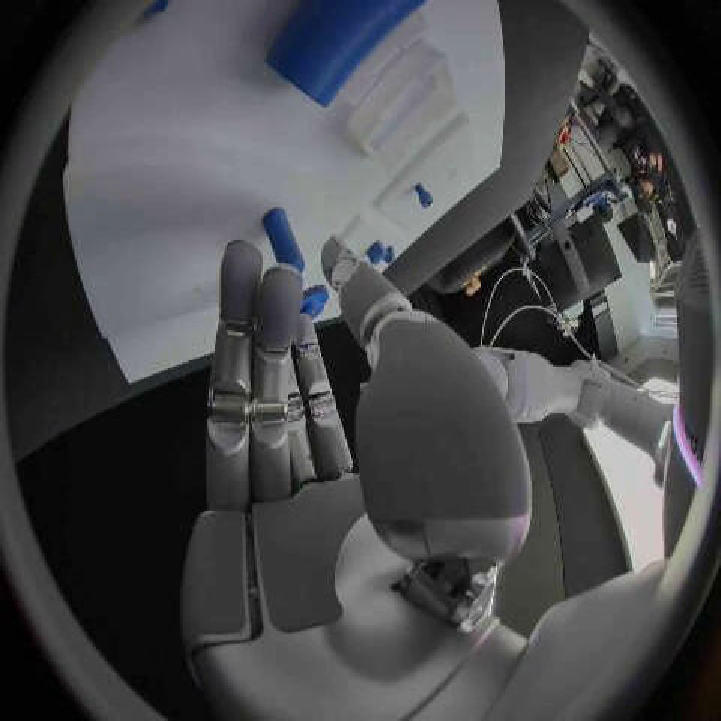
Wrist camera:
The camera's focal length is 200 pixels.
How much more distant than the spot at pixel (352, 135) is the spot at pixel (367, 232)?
0.114m
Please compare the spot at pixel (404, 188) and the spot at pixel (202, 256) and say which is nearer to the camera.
The spot at pixel (202, 256)
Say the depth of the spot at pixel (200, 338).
0.198m
